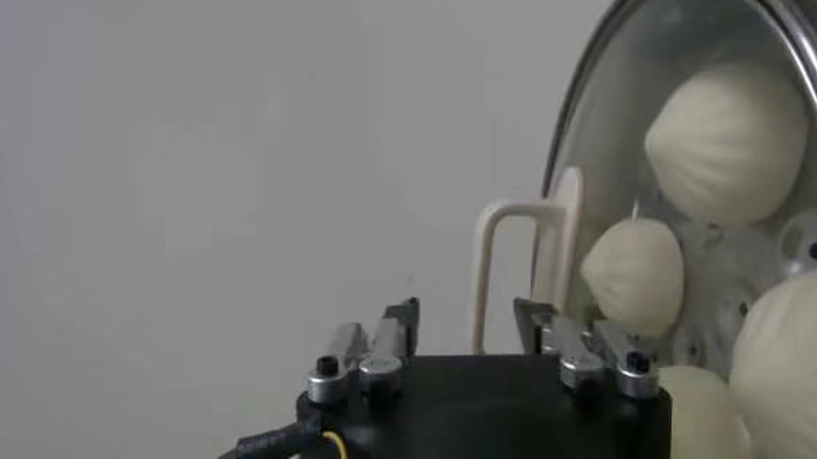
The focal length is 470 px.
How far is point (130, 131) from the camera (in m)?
0.520
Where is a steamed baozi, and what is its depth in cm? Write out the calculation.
Position in the image: (726, 144)
Endpoints: (684, 213), (776, 74)
Apparent size = √((776 − 684)² + (213 − 74)²) = 167 px
Physical size ≈ 7.5 cm
Depth = focal length × physical size / apparent size = 470 × 7.5 / 167 = 21.1 cm
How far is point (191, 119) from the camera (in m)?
0.523
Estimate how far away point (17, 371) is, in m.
0.533
